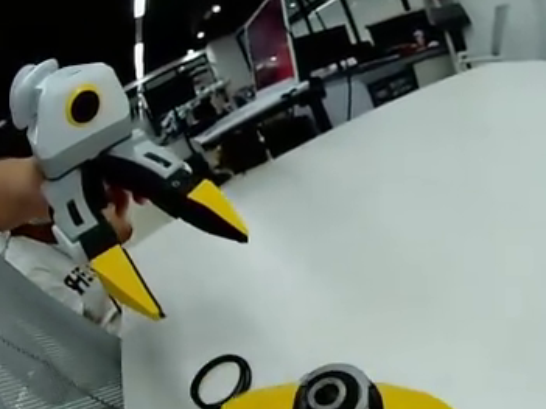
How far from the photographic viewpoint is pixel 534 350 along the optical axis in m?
0.112

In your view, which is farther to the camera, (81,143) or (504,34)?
(504,34)

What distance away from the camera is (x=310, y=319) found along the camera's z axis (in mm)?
215

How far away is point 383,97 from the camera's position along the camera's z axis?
1720 millimetres

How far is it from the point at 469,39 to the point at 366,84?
868 mm

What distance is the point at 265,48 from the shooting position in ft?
2.389

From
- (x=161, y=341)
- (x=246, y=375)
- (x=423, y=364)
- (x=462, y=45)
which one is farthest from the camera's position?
(x=462, y=45)

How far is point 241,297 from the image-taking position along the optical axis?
27.7cm

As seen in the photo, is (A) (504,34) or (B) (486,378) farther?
(A) (504,34)

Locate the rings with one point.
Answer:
(220, 380)

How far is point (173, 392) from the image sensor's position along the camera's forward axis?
20.7 cm

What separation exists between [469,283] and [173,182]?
0.202 meters

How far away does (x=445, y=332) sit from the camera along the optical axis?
15.3cm

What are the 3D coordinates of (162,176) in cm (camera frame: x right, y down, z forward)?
(-7.6, -1.9, 21.8)

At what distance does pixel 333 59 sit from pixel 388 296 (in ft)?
7.158

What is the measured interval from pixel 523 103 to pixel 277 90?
0.510 m

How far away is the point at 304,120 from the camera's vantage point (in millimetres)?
1778

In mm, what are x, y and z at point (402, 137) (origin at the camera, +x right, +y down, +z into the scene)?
(189, -102, 458)
